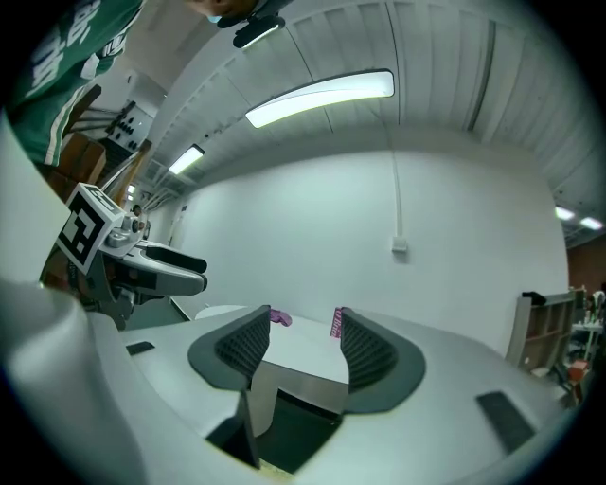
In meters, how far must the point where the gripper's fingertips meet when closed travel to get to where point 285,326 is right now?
0.743

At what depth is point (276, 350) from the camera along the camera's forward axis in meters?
0.455

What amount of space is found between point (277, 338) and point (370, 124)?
187.4cm

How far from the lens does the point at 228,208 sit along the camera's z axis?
1.629m

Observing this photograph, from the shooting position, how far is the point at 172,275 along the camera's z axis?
113mm

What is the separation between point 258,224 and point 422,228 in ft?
4.358

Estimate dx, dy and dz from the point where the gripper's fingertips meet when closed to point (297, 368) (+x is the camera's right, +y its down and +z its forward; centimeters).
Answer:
(-1.6, 36.5, 26.8)

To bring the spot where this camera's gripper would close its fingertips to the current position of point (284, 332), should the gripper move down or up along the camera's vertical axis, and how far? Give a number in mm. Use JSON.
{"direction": "down", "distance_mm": 407}

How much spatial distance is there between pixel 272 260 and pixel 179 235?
2.336 m

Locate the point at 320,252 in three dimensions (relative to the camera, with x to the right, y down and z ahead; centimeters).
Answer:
(11.0, 9.1, 100.3)

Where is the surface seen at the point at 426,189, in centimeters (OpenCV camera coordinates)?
(85.7, -35.0, 80.1)

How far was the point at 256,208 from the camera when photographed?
1408 mm

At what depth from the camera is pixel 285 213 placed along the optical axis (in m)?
1.231

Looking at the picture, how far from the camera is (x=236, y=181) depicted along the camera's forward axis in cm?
175.7

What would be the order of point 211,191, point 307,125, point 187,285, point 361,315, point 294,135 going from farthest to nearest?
point 211,191, point 294,135, point 307,125, point 187,285, point 361,315

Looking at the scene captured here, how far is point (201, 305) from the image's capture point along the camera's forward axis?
4.571ft

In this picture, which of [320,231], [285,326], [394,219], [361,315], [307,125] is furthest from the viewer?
[307,125]

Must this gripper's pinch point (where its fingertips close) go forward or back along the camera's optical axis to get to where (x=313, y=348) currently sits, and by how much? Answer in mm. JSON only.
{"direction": "forward", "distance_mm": 415}

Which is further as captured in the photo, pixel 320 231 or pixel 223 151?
pixel 223 151

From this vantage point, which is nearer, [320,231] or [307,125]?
[320,231]

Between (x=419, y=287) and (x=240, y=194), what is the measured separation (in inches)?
74.73

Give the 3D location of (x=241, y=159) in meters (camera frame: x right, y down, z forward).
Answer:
(-0.952, -1.211, 1.904)

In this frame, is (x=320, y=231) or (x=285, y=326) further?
(x=320, y=231)

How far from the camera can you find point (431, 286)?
0.656m

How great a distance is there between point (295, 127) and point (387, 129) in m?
0.965

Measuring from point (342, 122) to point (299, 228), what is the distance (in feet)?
3.933

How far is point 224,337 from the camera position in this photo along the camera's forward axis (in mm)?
52
